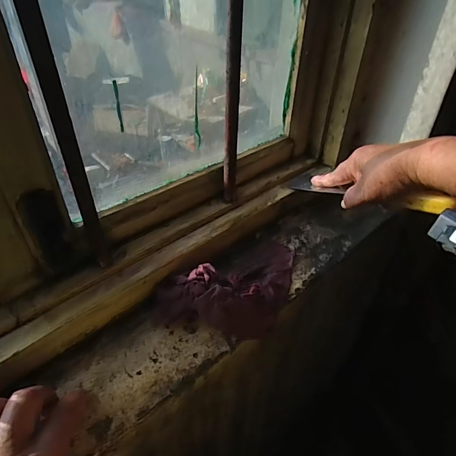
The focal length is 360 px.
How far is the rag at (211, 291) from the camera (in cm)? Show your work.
Endpoints: (154, 313), (292, 267)
Actual size ≈ 15.4 cm
Size in the image = √((292 − 154)² + (313 − 267)²) = 145 px
Distance from the camera = focal length × actual size ÷ size in the image = 360 × 15.4 ÷ 145 = 38.2 cm
